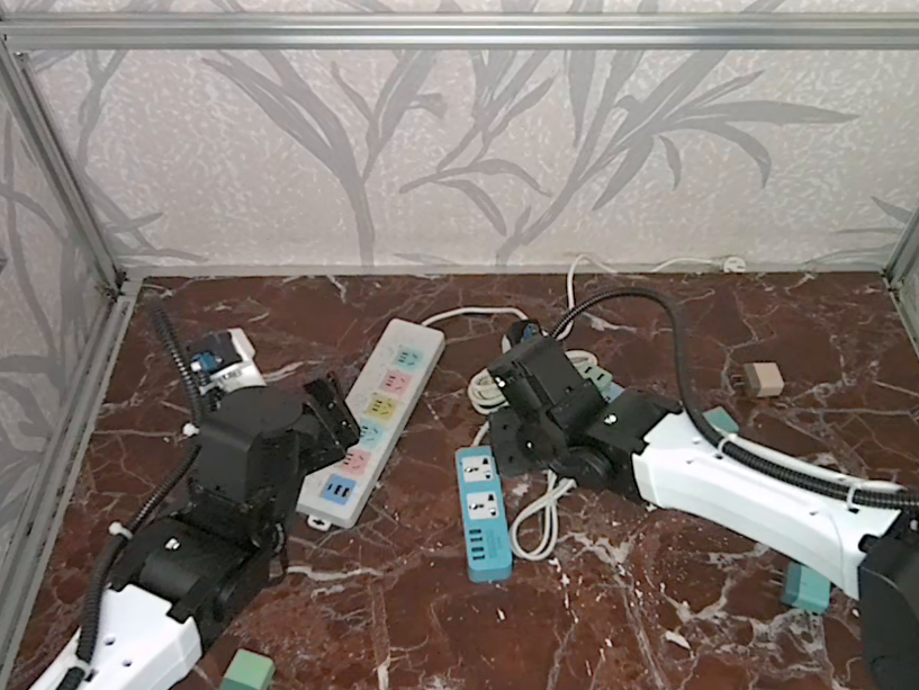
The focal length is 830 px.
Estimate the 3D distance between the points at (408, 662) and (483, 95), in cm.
69.1
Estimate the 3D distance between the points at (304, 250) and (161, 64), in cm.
34.0
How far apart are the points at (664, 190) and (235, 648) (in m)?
0.819
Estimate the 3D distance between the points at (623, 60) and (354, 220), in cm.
44.7
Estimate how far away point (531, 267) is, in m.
1.283
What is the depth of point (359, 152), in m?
1.137
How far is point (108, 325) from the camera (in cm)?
123.6
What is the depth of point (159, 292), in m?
1.231
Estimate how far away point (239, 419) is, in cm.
57.2
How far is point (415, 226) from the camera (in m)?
1.234
